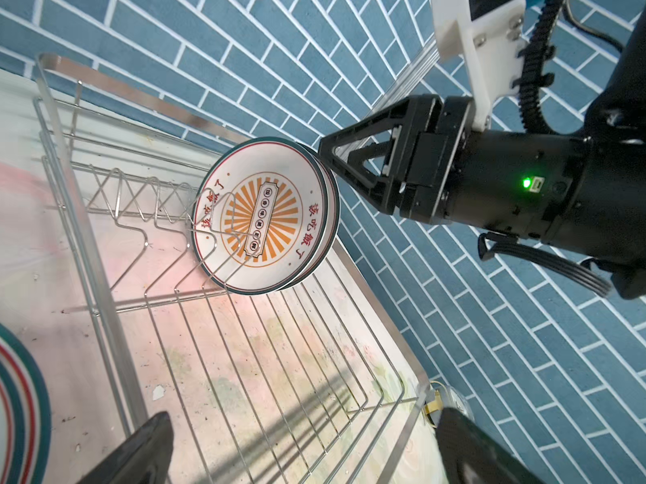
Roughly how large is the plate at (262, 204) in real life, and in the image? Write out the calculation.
Actual span ~ 17.9 cm
Edge pixels: (238, 292), (281, 138)
Apparent span = sqrt((281 - 238)**2 + (292 - 138)**2) = 160 px
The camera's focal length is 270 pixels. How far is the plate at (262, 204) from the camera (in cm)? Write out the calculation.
Depth = focal length * actual span / apparent span = 270 * 17.9 / 160 = 30.2 cm
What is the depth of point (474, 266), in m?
0.618
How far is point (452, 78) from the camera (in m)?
0.644
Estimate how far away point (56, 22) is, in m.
0.335
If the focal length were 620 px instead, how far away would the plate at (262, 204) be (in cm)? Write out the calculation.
Depth = focal length * actual span / apparent span = 620 * 17.9 / 160 = 69.4 cm
